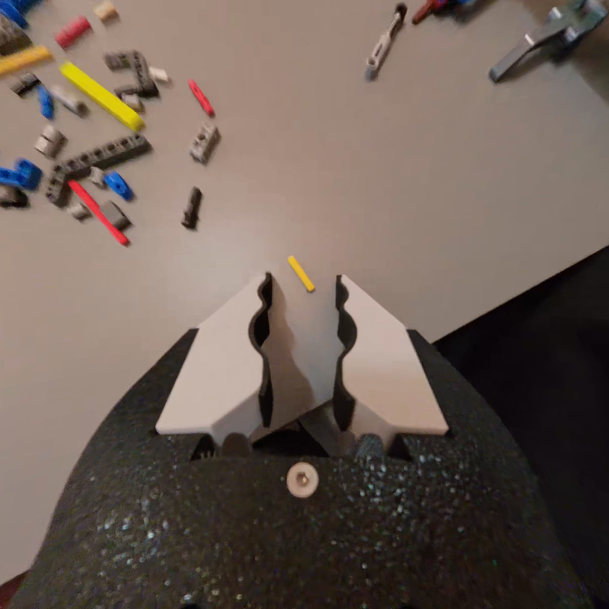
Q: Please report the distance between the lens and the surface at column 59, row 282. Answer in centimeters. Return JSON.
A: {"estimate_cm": 15.2}
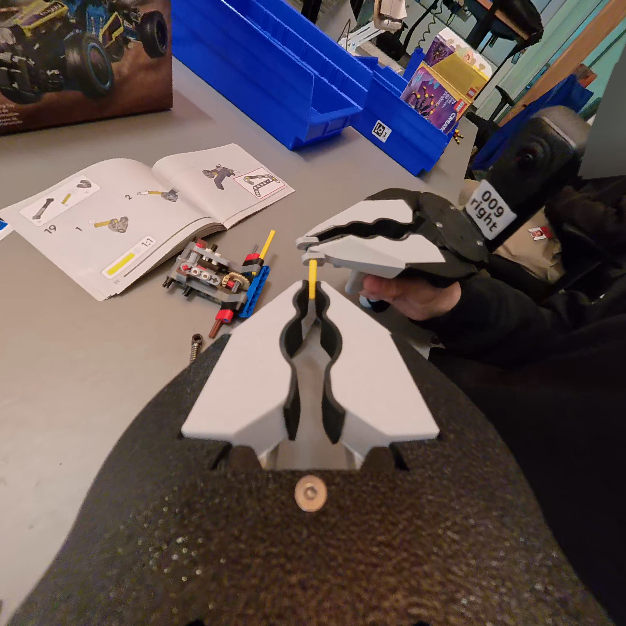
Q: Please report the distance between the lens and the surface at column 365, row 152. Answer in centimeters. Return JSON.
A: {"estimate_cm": 52.9}
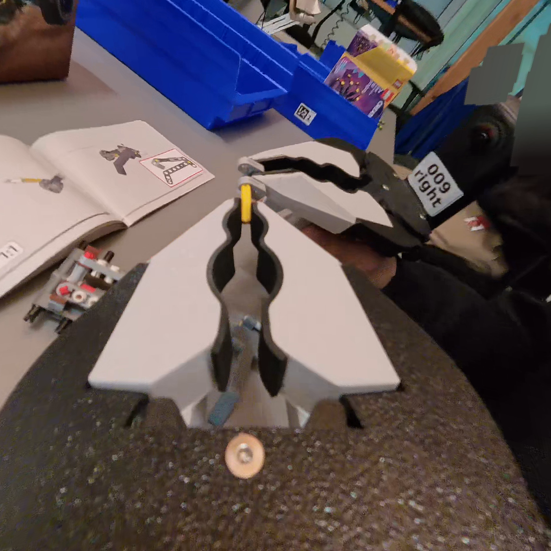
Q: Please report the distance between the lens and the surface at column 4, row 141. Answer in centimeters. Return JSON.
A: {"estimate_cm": 19.3}
